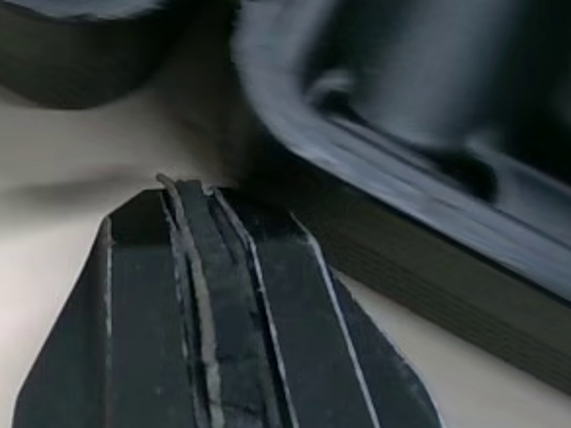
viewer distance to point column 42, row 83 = 98 millimetres
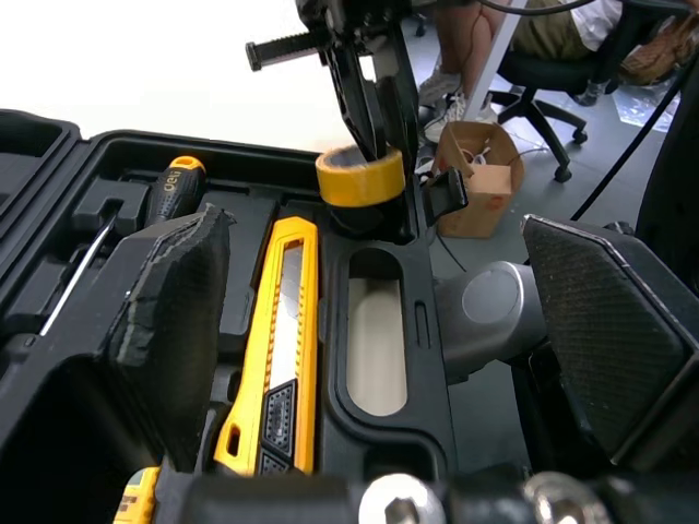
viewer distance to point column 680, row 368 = 56 millimetres
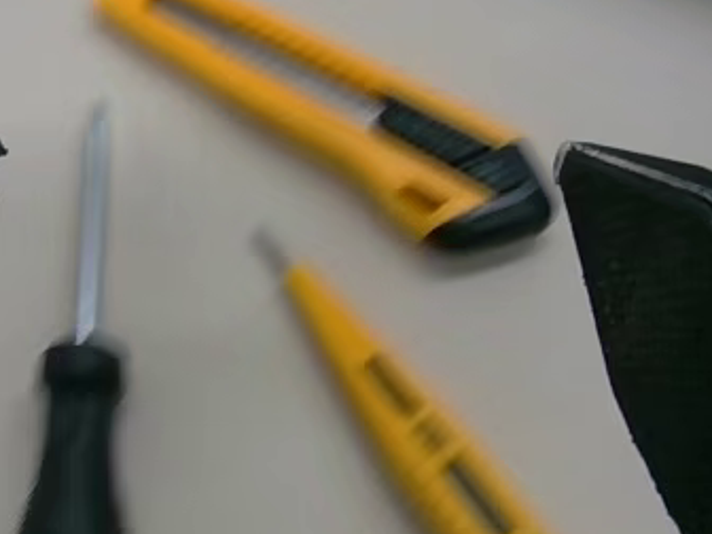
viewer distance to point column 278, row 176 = 198 millimetres
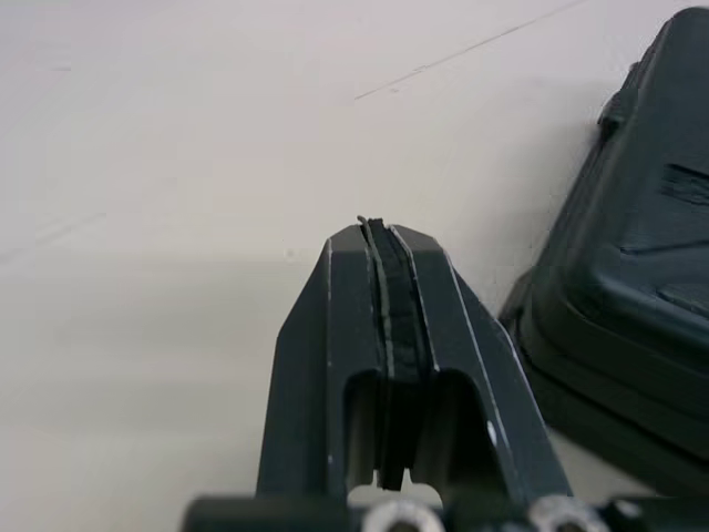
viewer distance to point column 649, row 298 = 89 millimetres
